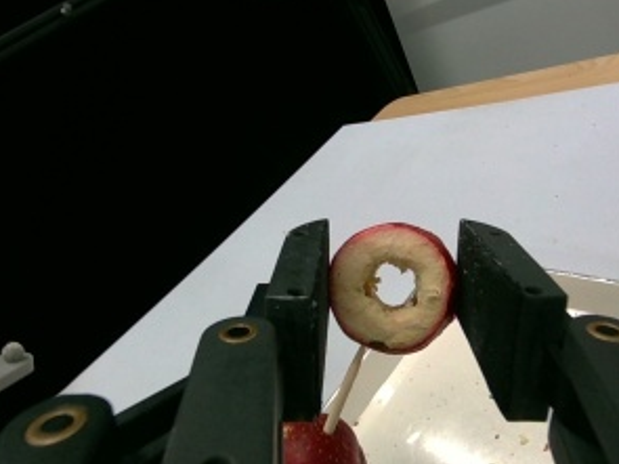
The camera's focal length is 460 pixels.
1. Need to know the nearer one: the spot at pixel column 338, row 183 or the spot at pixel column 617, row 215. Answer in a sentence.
Checking the spot at pixel column 338, row 183 against the spot at pixel column 617, row 215, the one with less depth is the spot at pixel column 617, row 215.
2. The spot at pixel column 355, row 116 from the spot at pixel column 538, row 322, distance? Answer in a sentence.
The vector from the spot at pixel column 355, row 116 to the spot at pixel column 538, row 322 has a length of 1.461 meters.
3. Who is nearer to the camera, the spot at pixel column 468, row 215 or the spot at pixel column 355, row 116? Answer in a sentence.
Of the spot at pixel column 468, row 215 and the spot at pixel column 355, row 116, the shallower in depth is the spot at pixel column 468, row 215.
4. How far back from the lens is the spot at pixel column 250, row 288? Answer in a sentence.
From the lens, the spot at pixel column 250, row 288 is about 0.417 meters away.
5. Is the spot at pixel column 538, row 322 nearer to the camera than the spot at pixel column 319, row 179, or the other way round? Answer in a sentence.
Of the spot at pixel column 319, row 179 and the spot at pixel column 538, row 322, nearest the camera position is the spot at pixel column 538, row 322.
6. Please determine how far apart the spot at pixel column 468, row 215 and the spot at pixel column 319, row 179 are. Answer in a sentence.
The spot at pixel column 468, row 215 and the spot at pixel column 319, row 179 are 0.238 meters apart.
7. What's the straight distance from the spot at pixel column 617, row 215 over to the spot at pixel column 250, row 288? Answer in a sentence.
The distance from the spot at pixel column 617, row 215 to the spot at pixel column 250, row 288 is 0.293 meters.
